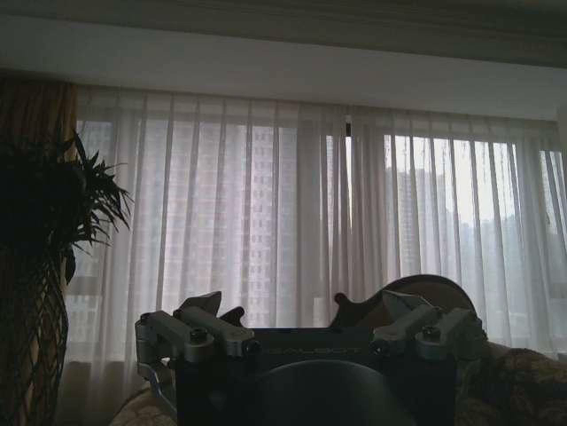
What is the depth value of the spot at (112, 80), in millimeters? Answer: 2151
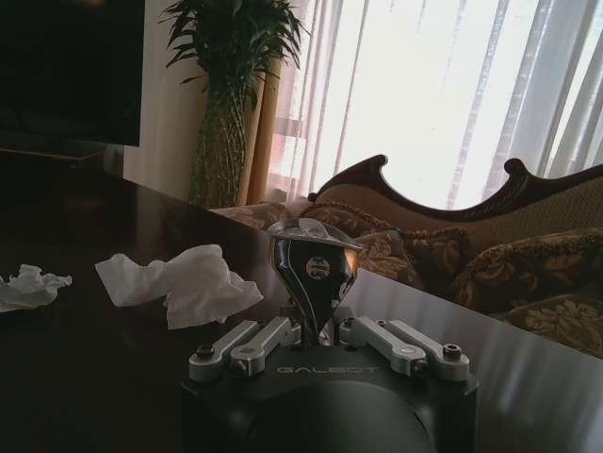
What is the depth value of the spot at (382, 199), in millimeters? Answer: 1635
